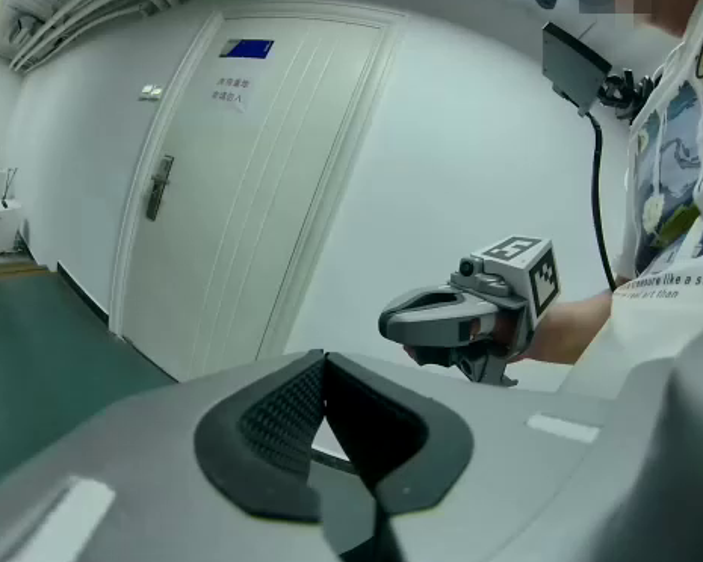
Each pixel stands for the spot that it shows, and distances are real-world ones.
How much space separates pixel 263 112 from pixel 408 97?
57.1cm

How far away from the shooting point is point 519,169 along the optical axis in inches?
27.21

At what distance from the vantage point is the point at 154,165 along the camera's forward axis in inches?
30.18

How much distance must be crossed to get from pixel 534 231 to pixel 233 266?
115.0 centimetres

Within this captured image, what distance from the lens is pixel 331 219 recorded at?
76.9 cm

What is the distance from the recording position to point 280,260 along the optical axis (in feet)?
2.67

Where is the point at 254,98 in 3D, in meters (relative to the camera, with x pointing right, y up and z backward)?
(-0.386, 0.740, -0.698)

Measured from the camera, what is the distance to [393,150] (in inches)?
27.94

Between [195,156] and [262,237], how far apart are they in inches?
19.79

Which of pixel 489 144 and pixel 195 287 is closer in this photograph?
pixel 489 144

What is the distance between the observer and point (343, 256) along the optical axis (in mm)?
790

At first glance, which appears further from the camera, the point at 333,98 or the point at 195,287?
the point at 195,287

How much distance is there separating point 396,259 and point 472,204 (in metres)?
0.33

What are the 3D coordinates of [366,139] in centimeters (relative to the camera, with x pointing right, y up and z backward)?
(6.4, 49.3, -71.0)

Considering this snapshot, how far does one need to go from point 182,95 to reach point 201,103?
6.35 inches

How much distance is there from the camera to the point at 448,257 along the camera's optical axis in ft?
2.51

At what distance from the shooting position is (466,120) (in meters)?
0.67

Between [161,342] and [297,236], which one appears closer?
[297,236]

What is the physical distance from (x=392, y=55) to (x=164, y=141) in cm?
111.1

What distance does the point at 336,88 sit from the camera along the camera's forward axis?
0.68 metres

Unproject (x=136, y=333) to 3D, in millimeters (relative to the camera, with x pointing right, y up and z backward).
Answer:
(-1135, -334, -934)
